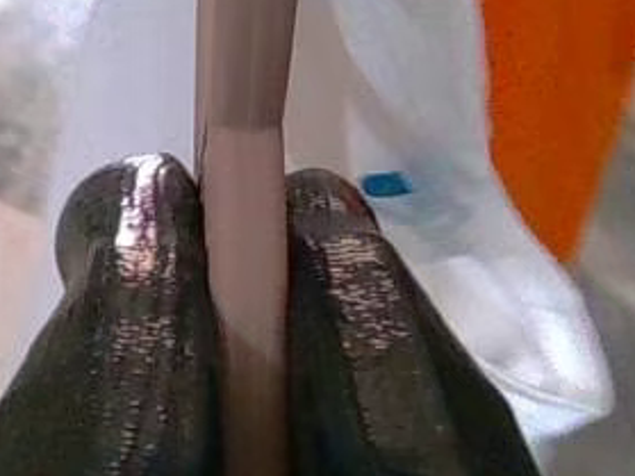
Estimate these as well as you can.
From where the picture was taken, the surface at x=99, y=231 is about 3 in away.
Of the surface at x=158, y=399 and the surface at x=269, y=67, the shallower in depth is the surface at x=158, y=399.
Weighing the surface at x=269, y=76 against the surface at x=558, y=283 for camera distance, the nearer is the surface at x=269, y=76.
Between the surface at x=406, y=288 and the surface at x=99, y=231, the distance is 1 in.
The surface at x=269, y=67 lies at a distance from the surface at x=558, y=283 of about 8 in.
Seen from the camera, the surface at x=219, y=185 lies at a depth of 3 in.
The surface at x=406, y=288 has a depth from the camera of 3 in.
